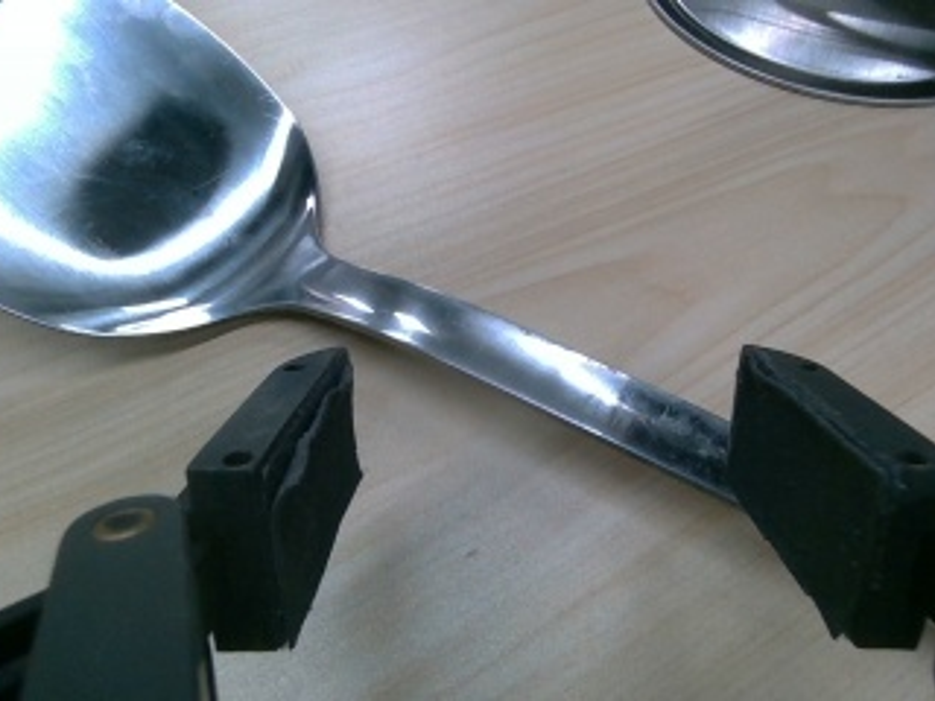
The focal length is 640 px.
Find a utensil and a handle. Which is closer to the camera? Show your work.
Utensil: pixel (92, 182), depth ≈ 16.2 cm
Handle: pixel (617, 407), depth ≈ 13.8 cm
Comparison: 13.8 < 16.2
Closer: handle
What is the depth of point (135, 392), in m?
0.149
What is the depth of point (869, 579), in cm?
7.0
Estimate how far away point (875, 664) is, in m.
0.121
